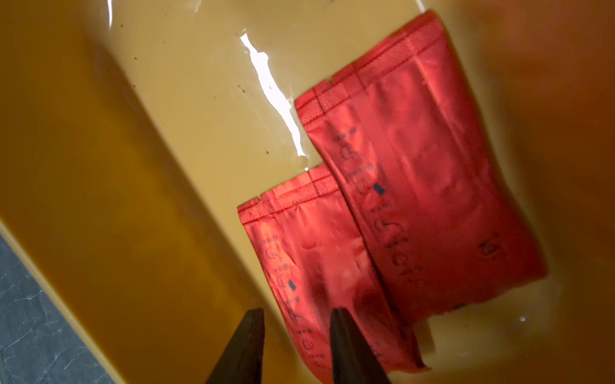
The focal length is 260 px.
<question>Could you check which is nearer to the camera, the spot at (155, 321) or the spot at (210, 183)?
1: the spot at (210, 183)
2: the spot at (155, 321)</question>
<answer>2</answer>
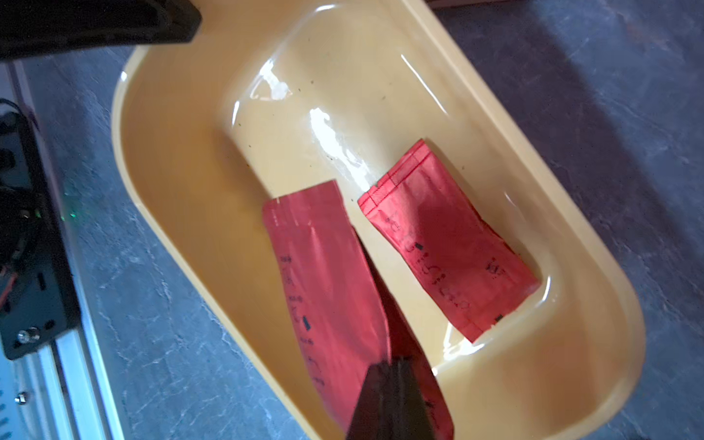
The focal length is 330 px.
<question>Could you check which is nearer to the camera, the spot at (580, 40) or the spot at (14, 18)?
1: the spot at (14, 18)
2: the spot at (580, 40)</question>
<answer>1</answer>
